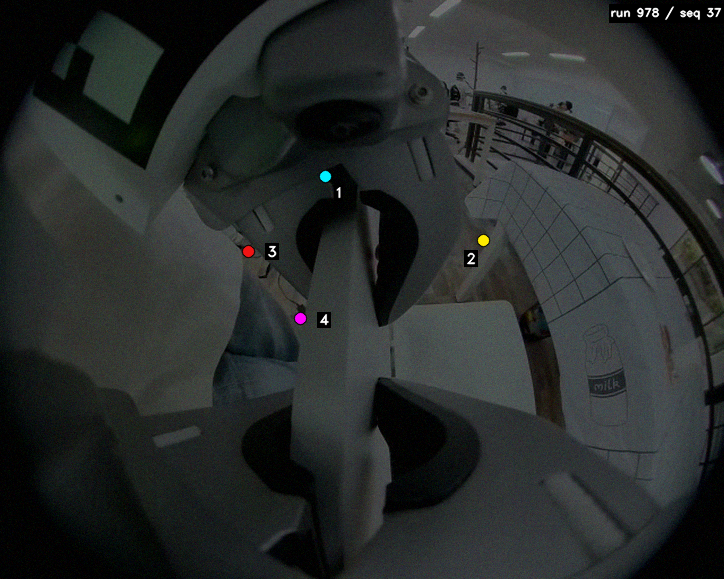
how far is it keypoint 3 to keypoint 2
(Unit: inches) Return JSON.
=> {"result_in": 78.8}
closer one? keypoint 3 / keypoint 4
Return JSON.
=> {"result": "keypoint 4"}
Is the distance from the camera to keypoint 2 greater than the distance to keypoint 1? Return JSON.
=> {"result": true}
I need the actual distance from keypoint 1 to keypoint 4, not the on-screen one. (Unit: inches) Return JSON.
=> {"result_in": 40.7}
